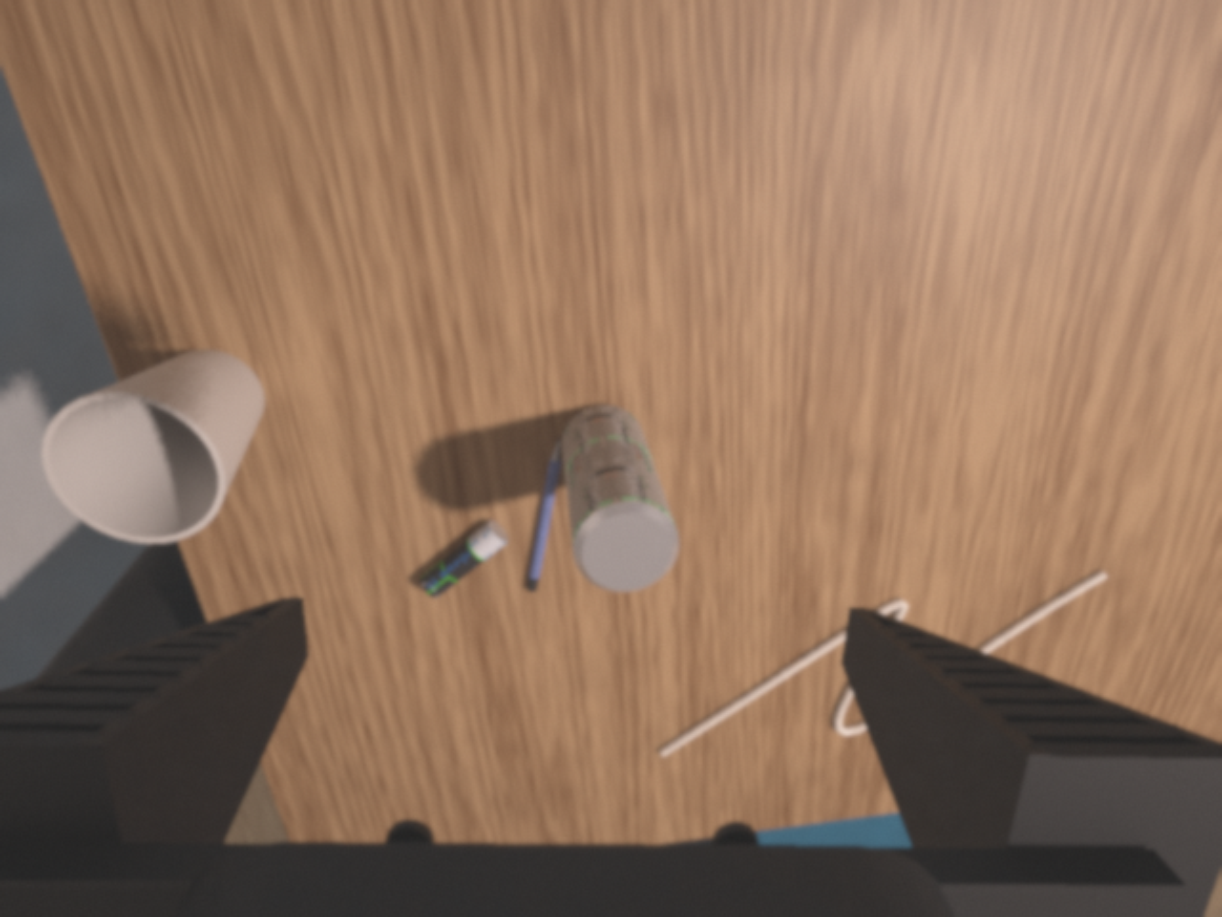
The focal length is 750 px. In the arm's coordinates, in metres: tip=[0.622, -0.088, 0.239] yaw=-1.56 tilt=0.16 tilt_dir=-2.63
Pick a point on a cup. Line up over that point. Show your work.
Cup: at (151, 451)
Spot straight below the gripper: (543, 265)
Offset right in the picture ≈ -0.219 m
Offset up in the picture ≈ -0.099 m
Picture right, in the arm's axes = (cos(yaw), sin(yaw)) = (cos(-1.56), sin(-1.56)) = (0.011, -1.000)
Picture up, in the arm's axes = (-sin(yaw), cos(yaw)) = (1.000, 0.011)
Move = offset right × picture right + offset up × picture up = -0.219 × (0.011, -1.000) + (-0.099) × (1.000, 0.011) = (-0.101, 0.218) m
Goal = tip + move = (0.622, -0.088) + (-0.101, 0.218) = (0.521, 0.130) m
Length of the move = √((-0.101)² + 0.218²) = 0.240 m
Lined up to begin with (within 0.02 m)? 0.240 ≥ 0.02, so no
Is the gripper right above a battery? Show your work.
Battery: at (463, 560)
Spot straight below the gripper: (543, 265)
Offset right in the picture ≈ -0.053 m
Offset up in the picture ≈ -0.190 m
Picture right, in the arm's axes = (cos(yaw), sin(yaw)) = (cos(-1.56), sin(-1.56)) = (0.011, -1.000)
Picture up, in the arm's axes = (-sin(yaw), cos(yaw)) = (1.000, 0.011)
Move = offset right × picture right + offset up × picture up = -0.053 × (0.011, -1.000) + (-0.190) × (1.000, 0.011) = (-0.191, 0.051) m
Goal = tip + move = (0.622, -0.088) + (-0.191, 0.051) = (0.431, -0.037) m
Length of the move = √((-0.191)² + 0.051²) = 0.198 m
Lined up (within 0.02 m)? 0.198 ≥ 0.02, so no
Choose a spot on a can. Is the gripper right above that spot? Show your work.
Can: at (615, 503)
Spot straight below the gripper: (543, 265)
Offset right in the picture ≈ 0.032 m
Offset up in the picture ≈ -0.085 m
Picture right, in the arm's axes = (cos(yaw), sin(yaw)) = (cos(-1.56), sin(-1.56)) = (0.011, -1.000)
Picture up, in the arm's axes = (-sin(yaw), cos(yaw)) = (1.000, 0.011)
Move = offset right × picture right + offset up × picture up = 0.032 × (0.011, -1.000) + (-0.085) × (1.000, 0.011) = (-0.085, -0.033) m
Goal = tip + move = (0.622, -0.088) + (-0.085, -0.033) = (0.537, -0.121) m
Length of the move = √((-0.085)² + (-0.033)²) = 0.091 m
Lined up (within 0.02 m)? 0.091 ≥ 0.02, so no
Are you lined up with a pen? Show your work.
Pen: at (545, 518)
Spot straight below the gripper: (543, 265)
Offset right in the picture ≈ 0.001 m
Offset up in the picture ≈ -0.165 m
Picture right, in the arm's axes = (cos(yaw), sin(yaw)) = (cos(-1.56), sin(-1.56)) = (0.011, -1.000)
Picture up, in the arm's axes = (-sin(yaw), cos(yaw)) = (1.000, 0.011)
Move = offset right × picture right + offset up × picture up = 0.001 × (0.011, -1.000) + (-0.165) × (1.000, 0.011) = (-0.165, -0.003) m
Goal = tip + move = (0.622, -0.088) + (-0.165, -0.003) = (0.457, -0.091) m
Length of the move = √((-0.165)² + (-0.003)²) = 0.165 m
Lined up (within 0.02 m)? 0.165 ≥ 0.02, so no
